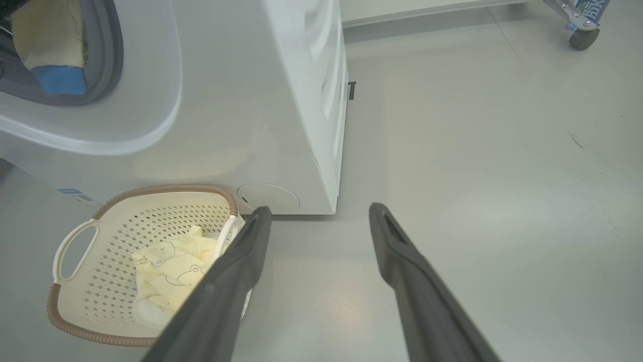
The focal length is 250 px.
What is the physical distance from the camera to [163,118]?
1.025 ft

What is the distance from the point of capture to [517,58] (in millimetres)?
644

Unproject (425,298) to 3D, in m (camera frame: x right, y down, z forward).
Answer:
(0.026, 0.030, 0.062)

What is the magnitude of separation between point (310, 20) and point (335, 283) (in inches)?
15.21

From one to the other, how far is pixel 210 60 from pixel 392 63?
637 mm

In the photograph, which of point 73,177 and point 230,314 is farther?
point 73,177

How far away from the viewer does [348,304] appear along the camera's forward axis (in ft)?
1.271

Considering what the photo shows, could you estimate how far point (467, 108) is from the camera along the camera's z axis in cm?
57.9

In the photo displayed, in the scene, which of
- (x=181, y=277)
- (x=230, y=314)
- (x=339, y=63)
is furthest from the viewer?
(x=339, y=63)

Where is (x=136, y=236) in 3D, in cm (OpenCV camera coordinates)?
(-36.7, 11.3, 47.9)

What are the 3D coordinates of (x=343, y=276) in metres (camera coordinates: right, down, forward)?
(0.037, 0.163, 0.413)

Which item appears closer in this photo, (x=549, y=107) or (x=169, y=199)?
(x=169, y=199)

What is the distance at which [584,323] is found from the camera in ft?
1.025

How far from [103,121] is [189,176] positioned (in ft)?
0.442

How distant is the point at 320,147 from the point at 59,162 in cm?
45.3

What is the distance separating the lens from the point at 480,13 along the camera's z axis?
2.585 ft

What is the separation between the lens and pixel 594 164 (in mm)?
446

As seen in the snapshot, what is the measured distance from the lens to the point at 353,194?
19.80 inches

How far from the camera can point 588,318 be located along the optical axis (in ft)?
1.032

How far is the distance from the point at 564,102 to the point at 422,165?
0.369 meters

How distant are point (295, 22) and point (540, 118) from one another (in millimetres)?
579

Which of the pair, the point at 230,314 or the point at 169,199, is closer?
the point at 230,314

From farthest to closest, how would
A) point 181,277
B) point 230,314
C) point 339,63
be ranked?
1. point 339,63
2. point 181,277
3. point 230,314
